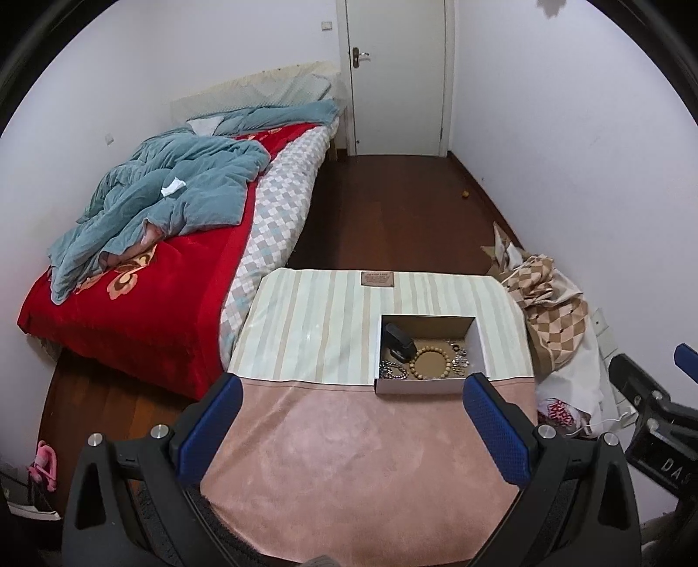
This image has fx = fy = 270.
Between the small table located at (349,458) and the bed located at (175,244), the nearer to the camera turns out to be the small table.
Between the point at (227,239) and the point at (418,428), the nearer to the camera turns out to be the point at (418,428).
Between the open cardboard box located at (429,386) and the point at (504,348), the nearer to the camera turns out to be the open cardboard box located at (429,386).
Between the point at (295,182) and the point at (196,430), the nearer to the camera turns out to be the point at (196,430).
Between the point at (132,258) and the point at (230,98), the nearer to the camera turns out to be the point at (132,258).
